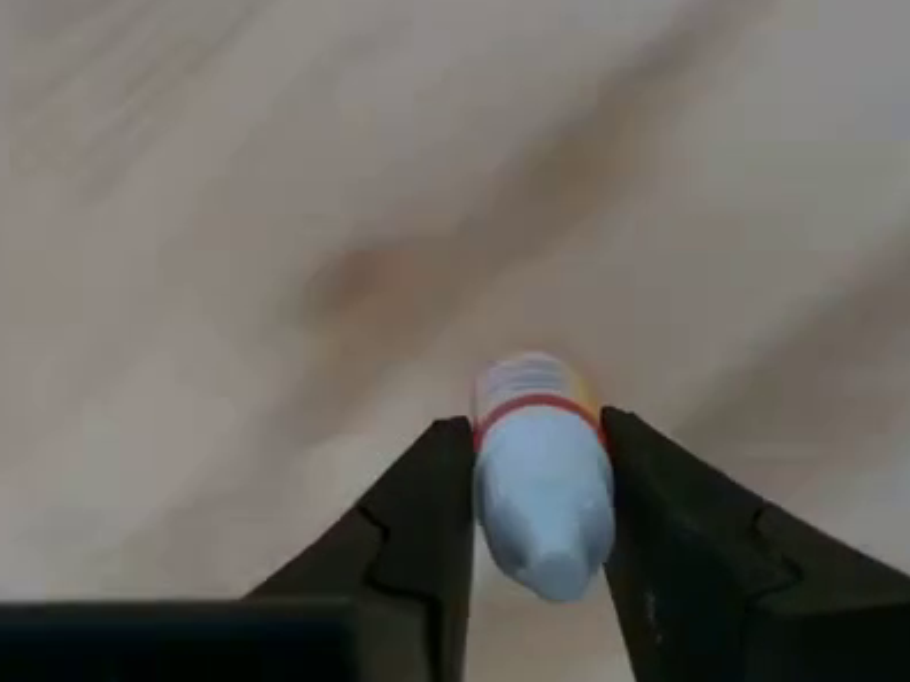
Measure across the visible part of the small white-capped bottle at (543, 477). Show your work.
Actual span ~ 1.6 cm
Edge pixels: (476, 481), (612, 474)
Span in pixels = sqrt((612 - 476)**2 + (481 - 474)**2) = 136 px
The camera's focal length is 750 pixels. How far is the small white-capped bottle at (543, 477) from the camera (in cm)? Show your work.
Depth = focal length * actual span / span in pixels = 750 * 1.6 / 136 = 8.8 cm
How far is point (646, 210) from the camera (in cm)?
12.4
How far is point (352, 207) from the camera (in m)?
0.133
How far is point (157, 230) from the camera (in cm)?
14.0
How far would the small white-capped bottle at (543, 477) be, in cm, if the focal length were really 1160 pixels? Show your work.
Depth = focal length * actual span / span in pixels = 1160 * 1.6 / 136 = 13.6 cm
